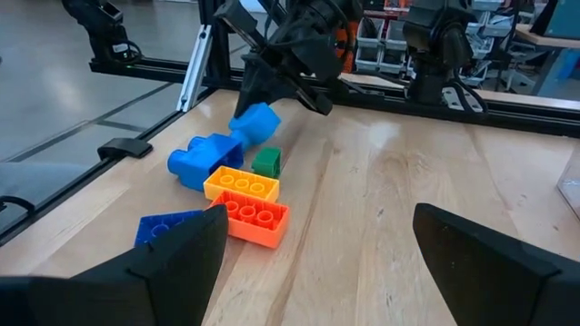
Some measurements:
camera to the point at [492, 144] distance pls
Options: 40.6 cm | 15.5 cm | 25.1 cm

40.6 cm

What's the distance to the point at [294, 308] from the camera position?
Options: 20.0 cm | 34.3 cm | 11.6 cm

20.0 cm

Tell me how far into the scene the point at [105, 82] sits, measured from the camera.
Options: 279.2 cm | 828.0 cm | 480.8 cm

279.2 cm

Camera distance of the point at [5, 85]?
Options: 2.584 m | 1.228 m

2.584 m

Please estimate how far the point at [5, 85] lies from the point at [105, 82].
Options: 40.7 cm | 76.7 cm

76.7 cm

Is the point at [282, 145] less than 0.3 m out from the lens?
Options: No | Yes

No

